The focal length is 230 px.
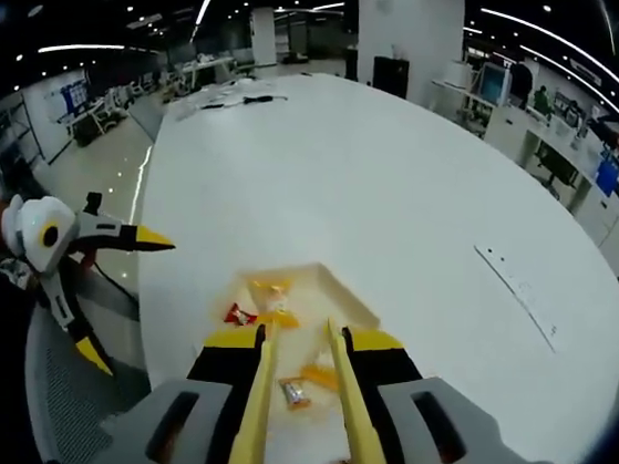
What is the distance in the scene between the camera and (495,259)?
34.3 centimetres

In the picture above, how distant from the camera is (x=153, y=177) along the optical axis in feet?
1.768

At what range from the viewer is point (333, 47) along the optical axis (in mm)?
4265

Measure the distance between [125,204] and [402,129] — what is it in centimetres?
276.2

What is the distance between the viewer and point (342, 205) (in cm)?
44.5

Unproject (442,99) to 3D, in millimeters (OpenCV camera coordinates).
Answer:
(1573, -1545, 2100)

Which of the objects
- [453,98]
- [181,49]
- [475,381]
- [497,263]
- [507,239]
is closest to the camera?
[475,381]

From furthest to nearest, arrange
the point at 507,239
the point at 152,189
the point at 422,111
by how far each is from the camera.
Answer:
the point at 422,111 → the point at 152,189 → the point at 507,239

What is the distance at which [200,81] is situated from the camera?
390.5 cm

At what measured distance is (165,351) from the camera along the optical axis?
0.819 ft

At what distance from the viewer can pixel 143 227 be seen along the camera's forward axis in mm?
224

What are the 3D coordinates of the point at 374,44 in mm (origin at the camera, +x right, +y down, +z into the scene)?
(823, -2305, 2127)

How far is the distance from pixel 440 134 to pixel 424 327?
2.416ft

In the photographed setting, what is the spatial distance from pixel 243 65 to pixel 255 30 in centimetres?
100.4

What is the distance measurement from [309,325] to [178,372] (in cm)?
19.0

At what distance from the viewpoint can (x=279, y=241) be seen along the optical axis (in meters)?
0.385

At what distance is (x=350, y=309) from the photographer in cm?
28.5

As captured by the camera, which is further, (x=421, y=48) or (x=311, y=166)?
(x=421, y=48)

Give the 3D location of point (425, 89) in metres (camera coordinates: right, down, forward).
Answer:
(1.357, -1.638, 2.094)

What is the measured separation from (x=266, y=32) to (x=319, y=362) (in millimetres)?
6217

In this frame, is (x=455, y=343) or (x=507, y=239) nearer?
(x=455, y=343)

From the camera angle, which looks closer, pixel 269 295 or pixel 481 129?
pixel 269 295

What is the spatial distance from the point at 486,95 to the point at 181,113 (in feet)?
8.235
